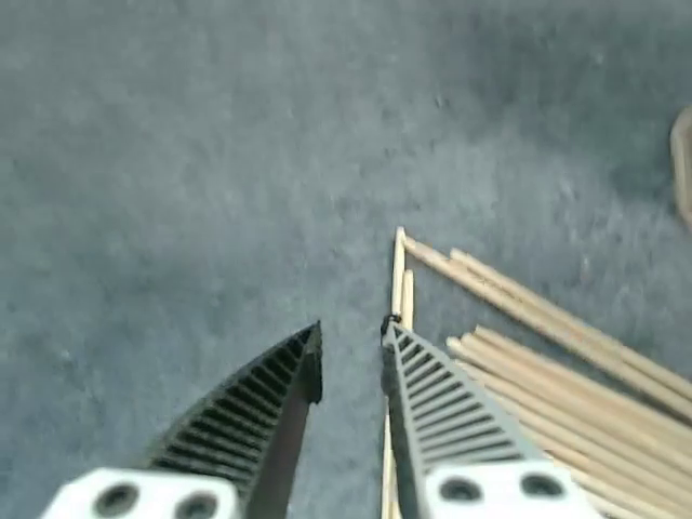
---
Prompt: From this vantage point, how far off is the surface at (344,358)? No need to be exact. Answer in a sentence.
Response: The range from the camera to the surface at (344,358) is 23 centimetres.

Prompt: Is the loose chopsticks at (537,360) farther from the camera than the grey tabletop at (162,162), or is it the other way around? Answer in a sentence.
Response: Checking the loose chopsticks at (537,360) against the grey tabletop at (162,162), the farther from the camera turns out to be the grey tabletop.

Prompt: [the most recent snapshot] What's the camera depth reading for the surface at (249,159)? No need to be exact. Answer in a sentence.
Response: The z-distance from the camera to the surface at (249,159) is 27 centimetres.

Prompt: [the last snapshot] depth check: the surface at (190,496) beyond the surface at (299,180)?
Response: No.

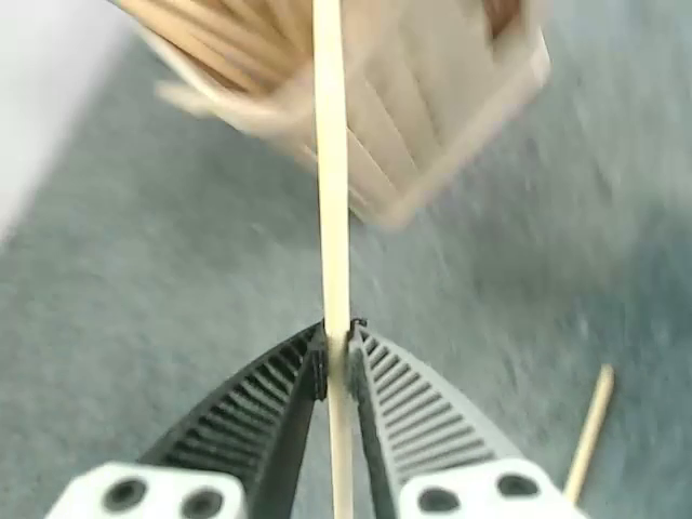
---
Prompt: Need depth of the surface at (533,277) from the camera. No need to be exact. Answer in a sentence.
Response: From the lens, the surface at (533,277) is about 26 centimetres away.

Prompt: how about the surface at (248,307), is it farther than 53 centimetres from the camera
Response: No.

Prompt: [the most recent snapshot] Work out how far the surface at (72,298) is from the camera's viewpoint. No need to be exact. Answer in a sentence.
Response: The surface at (72,298) has a depth from the camera of 36 centimetres.

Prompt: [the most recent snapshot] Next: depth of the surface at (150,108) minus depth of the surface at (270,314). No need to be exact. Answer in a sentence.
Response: From the camera, the surface at (150,108) is more distant than the surface at (270,314) by 5 centimetres.

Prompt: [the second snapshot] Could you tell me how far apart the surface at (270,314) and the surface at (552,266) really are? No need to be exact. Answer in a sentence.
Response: The segment joining the surface at (270,314) and the surface at (552,266) has a length of 17 centimetres.

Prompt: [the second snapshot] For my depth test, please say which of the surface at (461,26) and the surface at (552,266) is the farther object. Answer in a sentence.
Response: Measured from the camera, the farther of the surface at (461,26) and the surface at (552,266) is the surface at (552,266).

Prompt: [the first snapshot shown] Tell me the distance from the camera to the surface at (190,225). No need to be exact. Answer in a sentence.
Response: From the lens, the surface at (190,225) is about 27 centimetres away.

